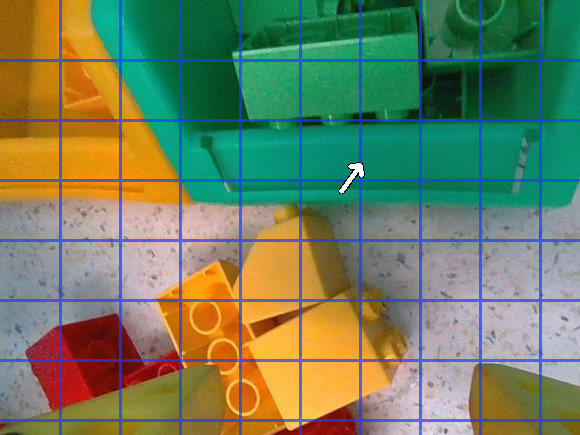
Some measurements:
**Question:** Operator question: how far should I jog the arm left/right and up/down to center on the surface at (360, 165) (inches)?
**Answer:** 0.2 to the right, 1.2 up

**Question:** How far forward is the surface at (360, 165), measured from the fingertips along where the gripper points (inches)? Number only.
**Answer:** 2.2

